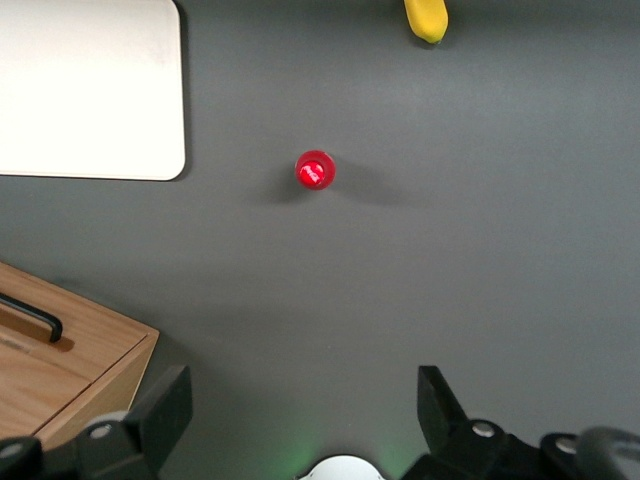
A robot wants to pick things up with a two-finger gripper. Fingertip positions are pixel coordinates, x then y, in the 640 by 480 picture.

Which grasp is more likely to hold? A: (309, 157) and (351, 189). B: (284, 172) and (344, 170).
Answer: B

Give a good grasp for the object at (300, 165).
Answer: [[292, 157], [336, 185]]

